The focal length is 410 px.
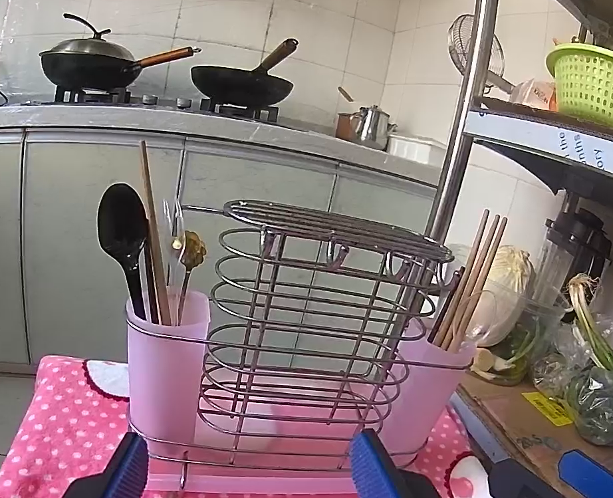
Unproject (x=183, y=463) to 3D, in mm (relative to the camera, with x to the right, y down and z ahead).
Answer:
(-96, 168, 281)

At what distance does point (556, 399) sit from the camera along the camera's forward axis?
1.739 ft

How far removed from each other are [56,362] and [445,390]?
405mm

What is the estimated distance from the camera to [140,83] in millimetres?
1329

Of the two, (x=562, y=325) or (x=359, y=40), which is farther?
(x=359, y=40)

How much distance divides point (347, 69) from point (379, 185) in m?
0.71

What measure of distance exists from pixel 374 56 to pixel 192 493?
169.2cm

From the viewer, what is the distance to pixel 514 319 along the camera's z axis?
0.56 meters

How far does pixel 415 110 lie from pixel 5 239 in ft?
4.51

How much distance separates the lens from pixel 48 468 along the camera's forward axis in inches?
10.27

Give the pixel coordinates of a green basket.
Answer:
(612, 89)

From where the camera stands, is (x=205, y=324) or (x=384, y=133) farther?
(x=384, y=133)

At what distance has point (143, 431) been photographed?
0.896ft

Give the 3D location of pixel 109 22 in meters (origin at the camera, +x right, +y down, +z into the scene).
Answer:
(-0.662, -0.873, 1.210)

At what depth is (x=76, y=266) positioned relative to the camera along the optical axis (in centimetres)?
92.0

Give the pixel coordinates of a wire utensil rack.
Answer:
(309, 343)

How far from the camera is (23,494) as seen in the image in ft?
0.74

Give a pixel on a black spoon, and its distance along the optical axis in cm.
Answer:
(123,237), 25.5 cm

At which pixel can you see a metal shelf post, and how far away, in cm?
(465, 102), 61.1 cm

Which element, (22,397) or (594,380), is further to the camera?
(22,397)

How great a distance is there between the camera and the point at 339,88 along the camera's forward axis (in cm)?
149.2
